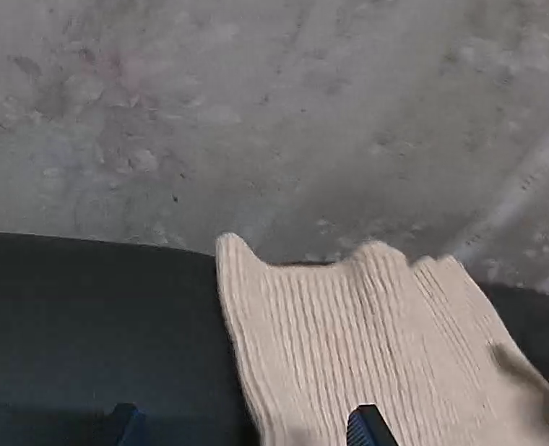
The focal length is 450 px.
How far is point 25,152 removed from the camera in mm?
194

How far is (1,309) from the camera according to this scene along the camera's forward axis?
0.168 meters

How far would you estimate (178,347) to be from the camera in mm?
192

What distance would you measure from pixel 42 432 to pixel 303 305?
0.423ft

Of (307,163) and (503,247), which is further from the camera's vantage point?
(503,247)

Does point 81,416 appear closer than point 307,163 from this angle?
Yes

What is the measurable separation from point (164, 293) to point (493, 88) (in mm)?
208

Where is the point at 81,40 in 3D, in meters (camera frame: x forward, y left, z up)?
(0.164, 0.078, 0.080)

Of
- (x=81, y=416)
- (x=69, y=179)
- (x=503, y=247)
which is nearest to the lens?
(x=81, y=416)

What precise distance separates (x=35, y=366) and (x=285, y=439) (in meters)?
0.108

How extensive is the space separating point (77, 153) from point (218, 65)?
8.1 cm

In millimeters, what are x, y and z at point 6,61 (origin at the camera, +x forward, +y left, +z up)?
(159, 113, 75)

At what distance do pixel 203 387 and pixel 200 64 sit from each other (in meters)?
0.141

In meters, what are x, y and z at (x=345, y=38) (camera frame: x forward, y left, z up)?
(0.190, -0.033, 0.085)

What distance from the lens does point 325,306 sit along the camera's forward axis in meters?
0.209

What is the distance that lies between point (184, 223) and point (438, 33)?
0.565 feet

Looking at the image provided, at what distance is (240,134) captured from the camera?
8.60 inches

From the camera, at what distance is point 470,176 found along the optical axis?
10.63 inches

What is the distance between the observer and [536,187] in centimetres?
29.0

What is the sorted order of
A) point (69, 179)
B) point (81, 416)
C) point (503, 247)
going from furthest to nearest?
point (503, 247) > point (69, 179) > point (81, 416)

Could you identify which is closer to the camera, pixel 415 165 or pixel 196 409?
pixel 196 409

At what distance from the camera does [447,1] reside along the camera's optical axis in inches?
7.11

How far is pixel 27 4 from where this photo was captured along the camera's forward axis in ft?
0.477
